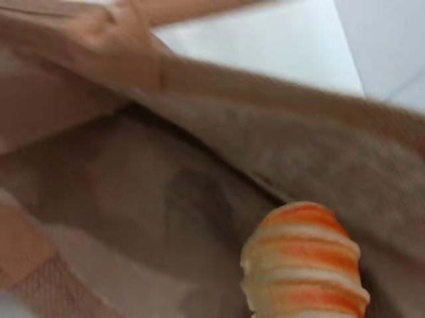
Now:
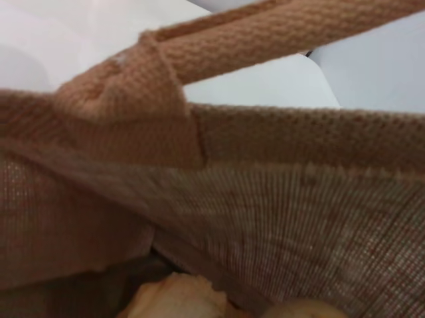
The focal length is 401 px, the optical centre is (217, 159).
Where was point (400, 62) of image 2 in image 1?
out of view
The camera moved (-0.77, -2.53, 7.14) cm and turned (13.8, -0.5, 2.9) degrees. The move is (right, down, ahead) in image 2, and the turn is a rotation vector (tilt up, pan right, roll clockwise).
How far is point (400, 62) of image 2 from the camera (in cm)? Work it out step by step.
In image 1: out of view, so can't triangulate
Depth ≈ 57.1 cm
